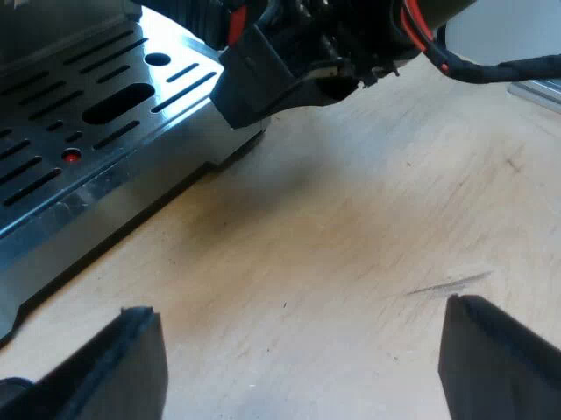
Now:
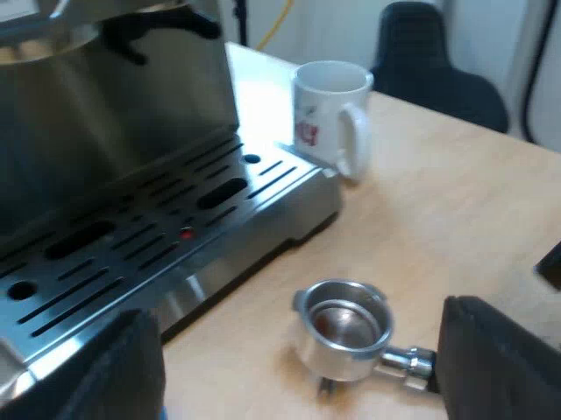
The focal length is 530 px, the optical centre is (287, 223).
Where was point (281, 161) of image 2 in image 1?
[197, 64]
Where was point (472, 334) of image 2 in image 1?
on the gripper
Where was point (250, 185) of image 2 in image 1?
[156, 93]
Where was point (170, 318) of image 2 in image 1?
[52, 268]
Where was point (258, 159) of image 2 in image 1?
[167, 60]
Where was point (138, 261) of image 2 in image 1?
[5, 193]
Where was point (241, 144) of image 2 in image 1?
[144, 39]
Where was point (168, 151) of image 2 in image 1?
[46, 44]
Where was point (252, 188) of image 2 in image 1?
[159, 98]
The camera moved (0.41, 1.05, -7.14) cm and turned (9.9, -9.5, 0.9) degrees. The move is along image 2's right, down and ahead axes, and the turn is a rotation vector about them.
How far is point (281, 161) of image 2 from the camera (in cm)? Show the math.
Match in image 1: (197, 64)
Lens distortion: small
With the camera's turn undone = (197, 64) rotated by (-9.9, 9.5, -0.9) degrees = (286, 162)
Parallax in x = 286 - 281 = 5 px, too small to triangulate
Depth ≈ 48.4 cm
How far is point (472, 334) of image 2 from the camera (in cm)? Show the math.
Match in image 1: it moves with the camera, so can't triangulate
Depth ≈ 10.2 cm
